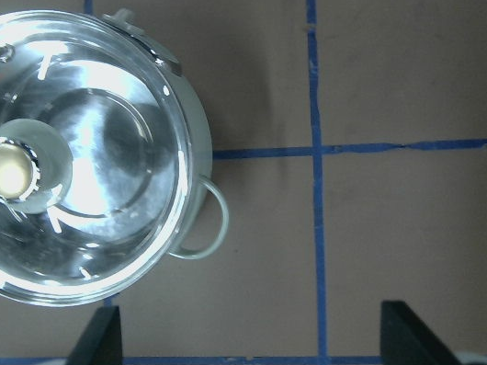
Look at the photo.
- how should u move the fingers to reach the lid near x=55, y=155 (side, height, depth)
- 0.129 meters left, 0.046 meters up, 0.155 meters forward
